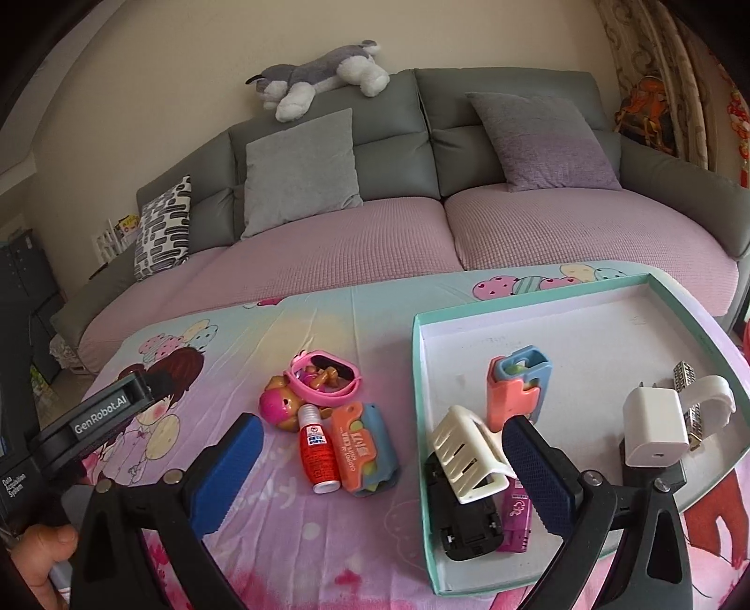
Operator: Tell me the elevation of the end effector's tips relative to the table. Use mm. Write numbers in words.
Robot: eighty-six millimetres
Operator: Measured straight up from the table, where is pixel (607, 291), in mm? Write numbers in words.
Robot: twenty-five millimetres
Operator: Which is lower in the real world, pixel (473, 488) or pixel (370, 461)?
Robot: pixel (370, 461)
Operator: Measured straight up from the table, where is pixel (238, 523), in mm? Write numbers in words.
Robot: zero millimetres
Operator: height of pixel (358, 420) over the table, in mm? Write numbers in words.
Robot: seventeen millimetres
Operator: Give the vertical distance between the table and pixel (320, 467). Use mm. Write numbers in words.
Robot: sixteen millimetres
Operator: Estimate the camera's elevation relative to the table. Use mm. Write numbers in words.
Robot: one hundred ninety-five millimetres
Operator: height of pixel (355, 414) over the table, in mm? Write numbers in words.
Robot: nineteen millimetres
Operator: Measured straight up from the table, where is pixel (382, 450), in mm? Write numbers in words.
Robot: seventeen millimetres
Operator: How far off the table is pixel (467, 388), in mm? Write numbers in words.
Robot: zero millimetres
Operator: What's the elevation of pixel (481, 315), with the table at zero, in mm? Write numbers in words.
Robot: nineteen millimetres
